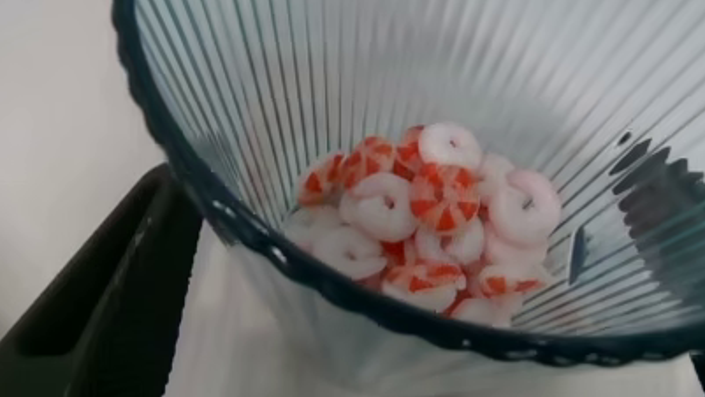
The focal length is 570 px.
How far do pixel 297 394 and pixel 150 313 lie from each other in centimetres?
6.8

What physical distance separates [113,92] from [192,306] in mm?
76

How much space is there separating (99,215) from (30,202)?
0.067 feet

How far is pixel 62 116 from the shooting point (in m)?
0.178

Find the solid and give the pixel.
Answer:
[424,220]

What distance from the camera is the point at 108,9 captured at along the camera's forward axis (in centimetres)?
19.5

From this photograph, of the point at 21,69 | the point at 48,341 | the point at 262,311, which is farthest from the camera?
the point at 21,69

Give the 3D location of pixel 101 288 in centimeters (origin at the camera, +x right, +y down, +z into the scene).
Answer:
(-3.6, 1.3, 8.3)

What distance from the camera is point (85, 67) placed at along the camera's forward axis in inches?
7.32

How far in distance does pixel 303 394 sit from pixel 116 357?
7.6 cm

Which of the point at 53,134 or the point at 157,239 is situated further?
the point at 53,134

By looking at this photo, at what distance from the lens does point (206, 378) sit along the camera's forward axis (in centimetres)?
14.8

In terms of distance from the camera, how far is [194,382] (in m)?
0.147

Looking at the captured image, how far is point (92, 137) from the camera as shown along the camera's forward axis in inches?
6.89

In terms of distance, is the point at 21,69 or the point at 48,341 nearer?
the point at 48,341

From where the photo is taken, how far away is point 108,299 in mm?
80

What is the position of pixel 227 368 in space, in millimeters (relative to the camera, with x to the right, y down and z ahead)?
(-32, 44, 149)

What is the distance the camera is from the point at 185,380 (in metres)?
0.147
